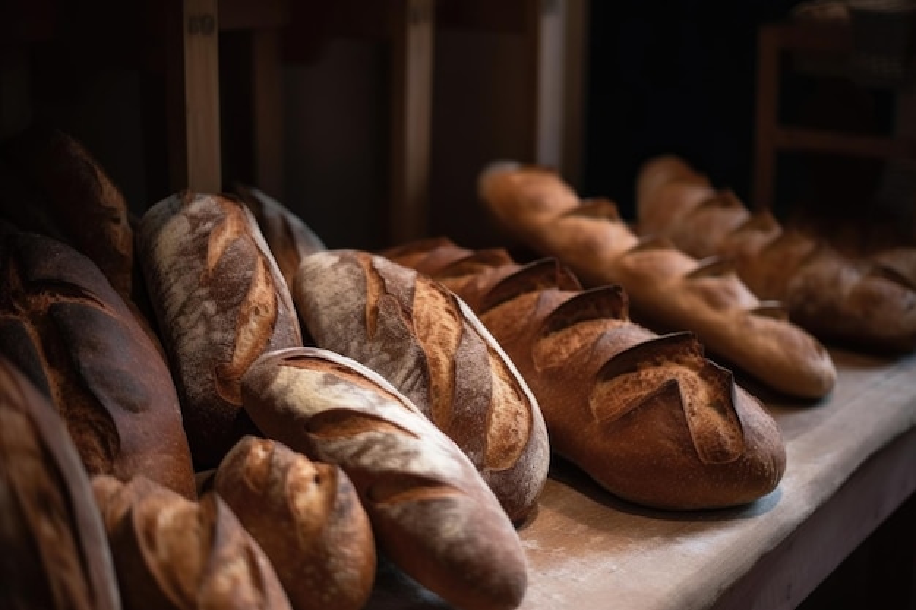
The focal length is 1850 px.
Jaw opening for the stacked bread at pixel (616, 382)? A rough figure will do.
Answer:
0.1 m
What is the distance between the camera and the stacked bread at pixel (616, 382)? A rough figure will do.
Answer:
1.3 m
